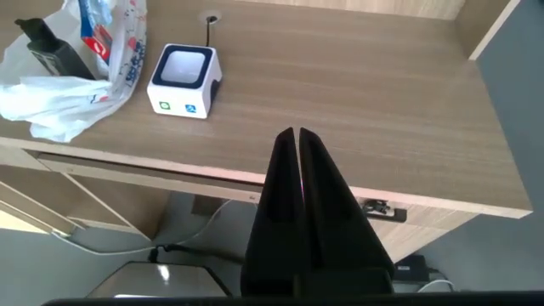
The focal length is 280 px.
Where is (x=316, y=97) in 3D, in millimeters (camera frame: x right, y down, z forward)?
(83, -104, 516)

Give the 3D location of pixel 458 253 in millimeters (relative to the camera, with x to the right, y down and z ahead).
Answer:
(744, 401, 1096)

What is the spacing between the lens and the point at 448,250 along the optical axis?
110.2 centimetres

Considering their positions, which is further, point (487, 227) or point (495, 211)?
point (487, 227)

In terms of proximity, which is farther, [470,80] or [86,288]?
[86,288]

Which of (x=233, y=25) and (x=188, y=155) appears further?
(x=233, y=25)

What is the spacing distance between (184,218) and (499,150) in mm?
1003

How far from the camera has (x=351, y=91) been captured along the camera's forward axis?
52.7 cm

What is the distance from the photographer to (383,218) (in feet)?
1.587

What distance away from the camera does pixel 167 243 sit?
1.049 metres

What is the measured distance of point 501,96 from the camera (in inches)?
60.72

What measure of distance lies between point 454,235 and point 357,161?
98.6 centimetres

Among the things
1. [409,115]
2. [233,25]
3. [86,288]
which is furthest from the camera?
[86,288]

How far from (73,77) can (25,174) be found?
631 mm

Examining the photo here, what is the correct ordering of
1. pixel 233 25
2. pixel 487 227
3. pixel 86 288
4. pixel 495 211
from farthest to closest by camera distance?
pixel 487 227 > pixel 86 288 > pixel 233 25 > pixel 495 211

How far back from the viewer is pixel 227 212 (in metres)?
1.113

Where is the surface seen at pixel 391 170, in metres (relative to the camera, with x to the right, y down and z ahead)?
(0.188, 0.027, 0.436)

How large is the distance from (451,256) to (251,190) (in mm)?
1017

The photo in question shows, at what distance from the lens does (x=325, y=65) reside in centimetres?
56.6

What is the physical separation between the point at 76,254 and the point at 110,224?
7.99 inches

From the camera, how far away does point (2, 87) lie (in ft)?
1.261

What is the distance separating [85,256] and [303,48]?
42.20 inches

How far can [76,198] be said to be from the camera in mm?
1015
